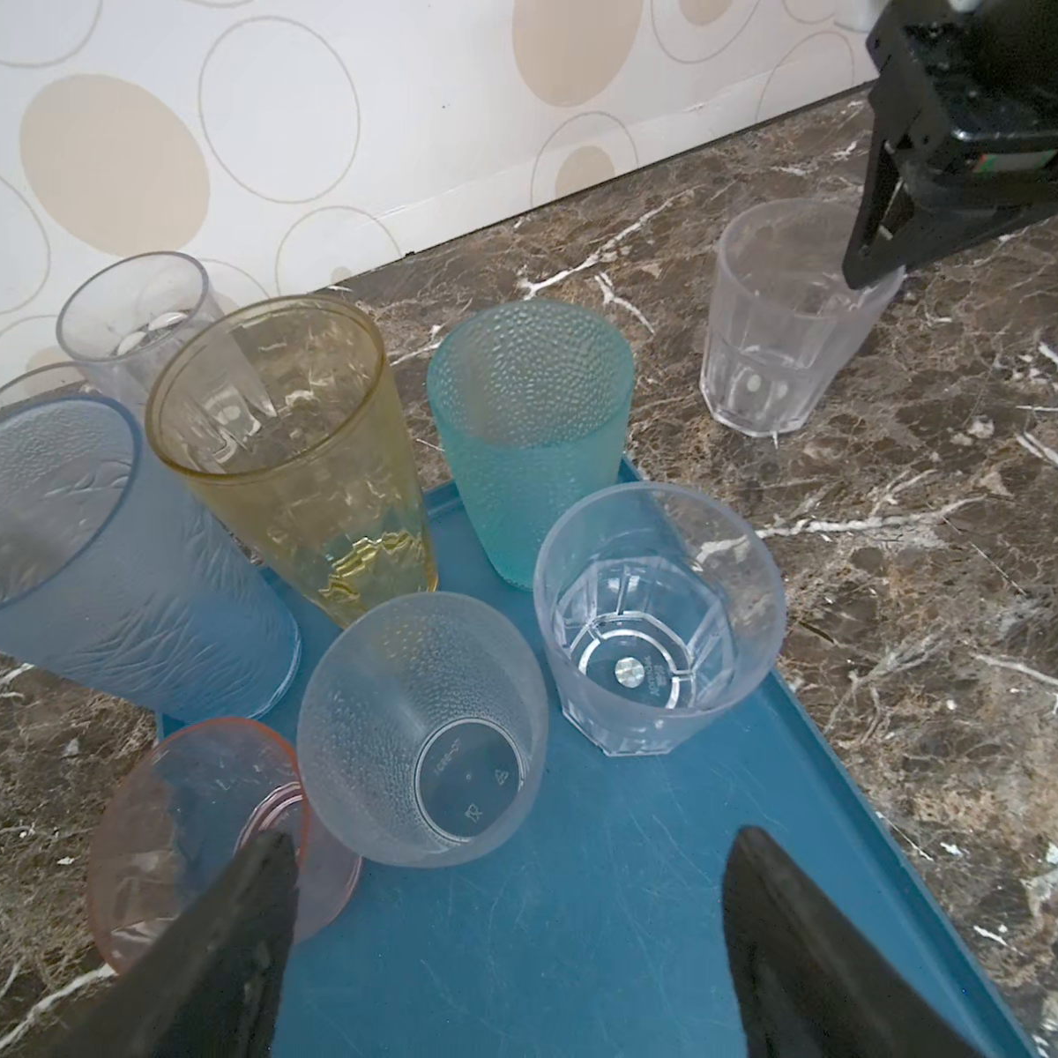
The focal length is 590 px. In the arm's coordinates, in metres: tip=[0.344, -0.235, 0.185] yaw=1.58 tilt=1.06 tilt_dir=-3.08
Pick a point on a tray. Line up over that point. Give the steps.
Tray: pixel (555, 945)
Spot straight below the gripper: (539, 926)
Offset right in the picture ≈ 0.006 m
Offset up in the picture ≈ -0.006 m
Picture right, in the arm's axes = (cos(yaw), sin(yaw)) = (cos(1.58), sin(1.58)) = (-0.009, 1.000)
Picture up, in the arm's axes = (-sin(yaw), cos(yaw)) = (-1.000, -0.009)
Move = offset right · picture right + offset up · picture up = 0.006 · (-0.009, 1.000) + (-0.006) · (-1.000, -0.009) = (0.006, 0.006) m
Goal = tip + move = (0.344, -0.235) + (0.006, 0.006) = (0.350, -0.229) m
Length of the move = √(0.006² + 0.006²) = 0.008 m
Lined up already (within 0.02 m)? 0.008 < 0.02, so yes
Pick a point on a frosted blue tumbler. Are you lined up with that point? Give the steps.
Frosted blue tumbler: pixel (127, 622)
Spot straight below the gripper: (539, 926)
Offset right in the picture ≈ -0.131 m
Offset up in the picture ≈ 0.078 m
Picture right, in the arm's axes = (cos(yaw), sin(yaw)) = (cos(1.58), sin(1.58)) = (-0.009, 1.000)
Picture up, in the arm's axes = (-sin(yaw), cos(yaw)) = (-1.000, -0.009)
Move = offset right · picture right + offset up · picture up = -0.131 · (-0.009, 1.000) + 0.078 · (-1.000, -0.009) = (-0.077, -0.132) m
Goal = tip + move = (0.344, -0.235) + (-0.077, -0.132) = (0.267, -0.367) m
Length of the move = √((-0.077)² + (-0.132)²) = 0.153 m
Lined up (within 0.02 m)? 0.153 ≥ 0.02, so no
